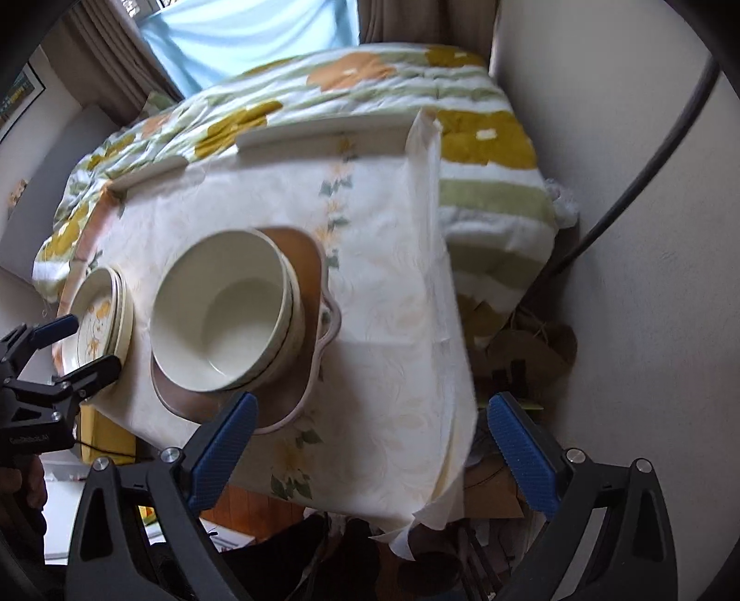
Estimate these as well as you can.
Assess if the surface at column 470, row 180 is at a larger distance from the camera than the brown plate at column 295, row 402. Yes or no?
Yes

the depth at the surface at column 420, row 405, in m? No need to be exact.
0.20 m

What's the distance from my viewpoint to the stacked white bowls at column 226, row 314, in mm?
198 mm

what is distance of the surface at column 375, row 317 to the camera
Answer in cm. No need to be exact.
22 cm

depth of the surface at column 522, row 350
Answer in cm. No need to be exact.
63 cm

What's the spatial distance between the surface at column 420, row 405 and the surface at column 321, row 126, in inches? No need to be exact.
13 in

